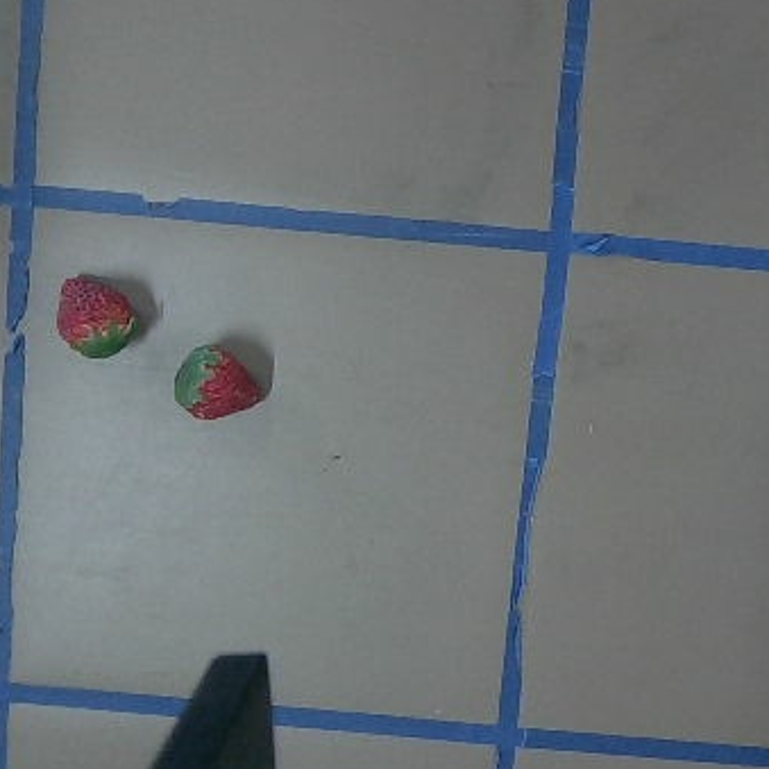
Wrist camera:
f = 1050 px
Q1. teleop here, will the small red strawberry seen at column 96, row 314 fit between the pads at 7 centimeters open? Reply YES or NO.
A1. YES.

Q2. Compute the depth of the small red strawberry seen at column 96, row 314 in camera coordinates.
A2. 45.9 centimeters.

